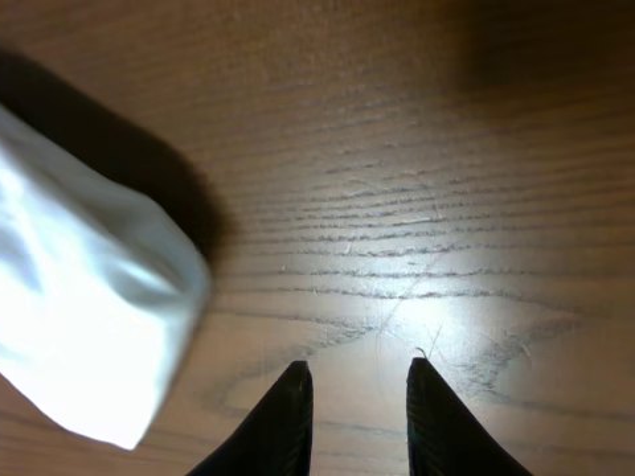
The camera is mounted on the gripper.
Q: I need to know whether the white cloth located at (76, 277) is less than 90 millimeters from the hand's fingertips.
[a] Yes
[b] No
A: [b]
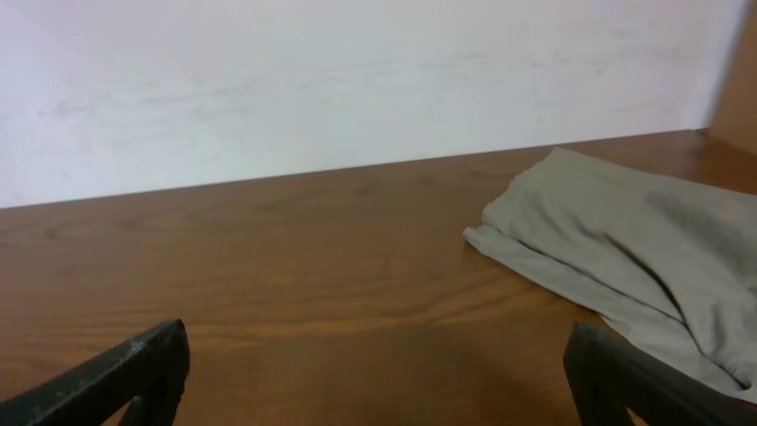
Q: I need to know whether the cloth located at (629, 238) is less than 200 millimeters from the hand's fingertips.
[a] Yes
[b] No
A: [b]
